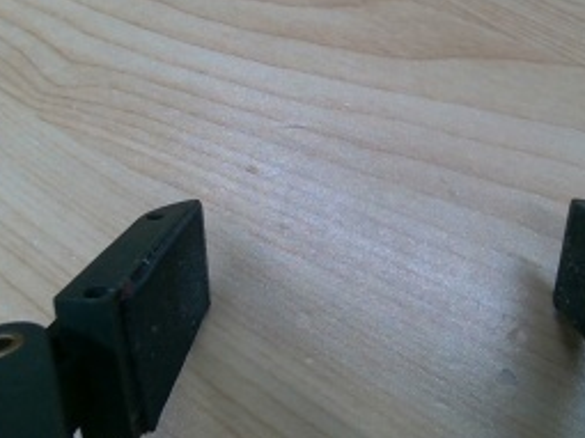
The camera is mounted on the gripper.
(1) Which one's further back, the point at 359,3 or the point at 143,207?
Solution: The point at 359,3
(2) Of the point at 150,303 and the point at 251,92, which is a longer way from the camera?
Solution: The point at 251,92
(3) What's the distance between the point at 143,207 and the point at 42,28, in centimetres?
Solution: 7.1 centimetres
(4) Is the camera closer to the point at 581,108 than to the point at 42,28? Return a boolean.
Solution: True
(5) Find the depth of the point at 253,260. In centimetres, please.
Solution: 10.9 centimetres
